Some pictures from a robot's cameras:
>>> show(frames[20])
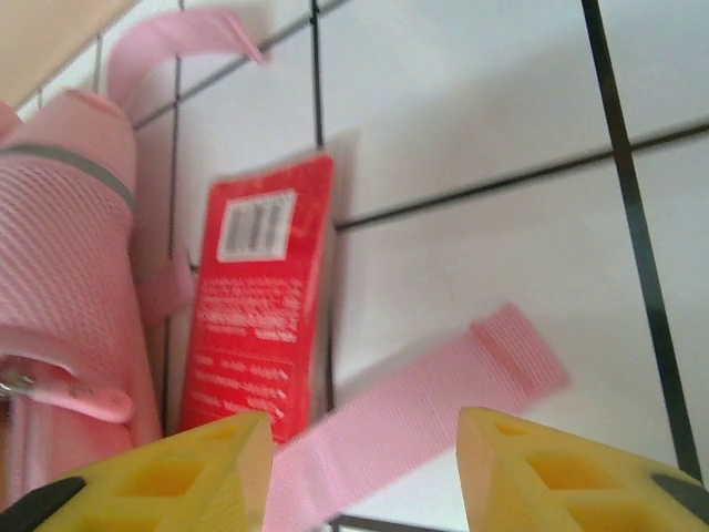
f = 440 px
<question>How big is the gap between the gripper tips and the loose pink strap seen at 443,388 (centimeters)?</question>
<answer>4.6 centimeters</answer>
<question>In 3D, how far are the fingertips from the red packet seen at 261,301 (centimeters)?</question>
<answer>8.6 centimeters</answer>
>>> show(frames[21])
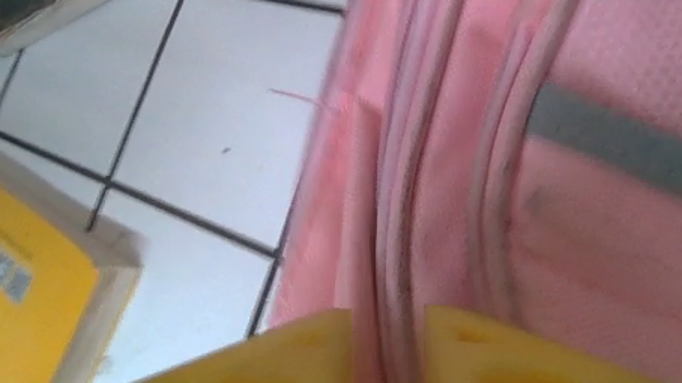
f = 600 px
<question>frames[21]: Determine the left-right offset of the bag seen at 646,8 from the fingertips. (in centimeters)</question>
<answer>4.9 centimeters right</answer>
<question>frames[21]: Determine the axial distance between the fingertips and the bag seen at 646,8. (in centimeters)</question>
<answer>4.1 centimeters</answer>
